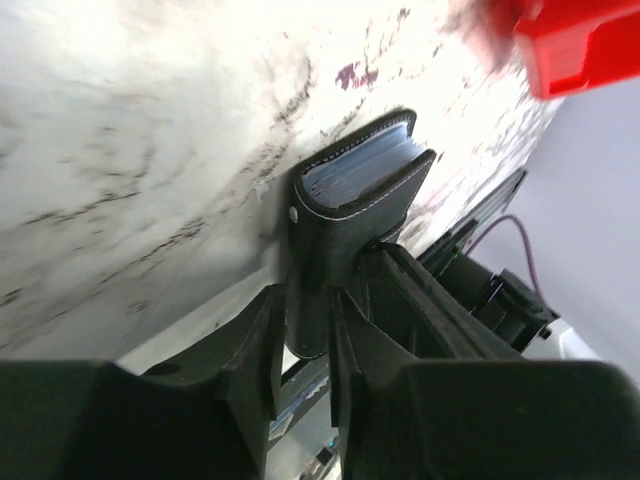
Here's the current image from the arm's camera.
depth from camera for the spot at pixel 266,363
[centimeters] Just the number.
10.9
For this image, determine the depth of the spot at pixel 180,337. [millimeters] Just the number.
143
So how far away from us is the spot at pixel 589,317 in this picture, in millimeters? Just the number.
728
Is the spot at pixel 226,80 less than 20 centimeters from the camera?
Yes.
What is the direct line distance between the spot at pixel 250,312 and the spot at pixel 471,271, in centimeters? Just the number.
41.8
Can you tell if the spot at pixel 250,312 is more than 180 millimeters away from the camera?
No.
